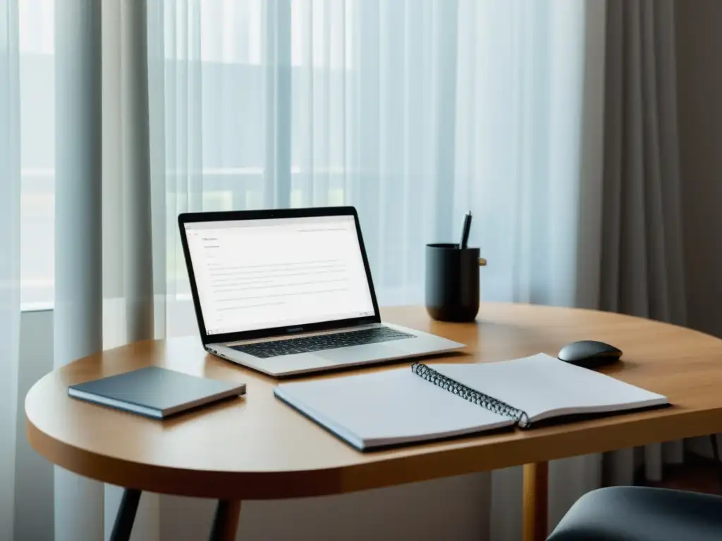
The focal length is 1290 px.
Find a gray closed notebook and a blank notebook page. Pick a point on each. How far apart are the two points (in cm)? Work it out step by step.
Gray closed notebook: at (154, 391), depth ~ 128.9 cm
Blank notebook page: at (388, 409), depth ~ 124.3 cm
Offset in the image plane ~ 23.3 cm
Depth offset = 128.9 - 124.3 = 4.6 cm
Distance = sqrt(offset in the image plane**2 + depth offset**2) = sqrt(23.3**2 + 4.6**2) = 23.7 cm
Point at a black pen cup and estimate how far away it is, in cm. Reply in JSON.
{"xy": [452, 282], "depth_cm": 168.7}
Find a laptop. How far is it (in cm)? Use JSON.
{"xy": [291, 291], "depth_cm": 160.2}
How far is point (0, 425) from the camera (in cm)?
166.5
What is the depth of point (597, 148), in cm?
214.6
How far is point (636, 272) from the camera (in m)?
2.25
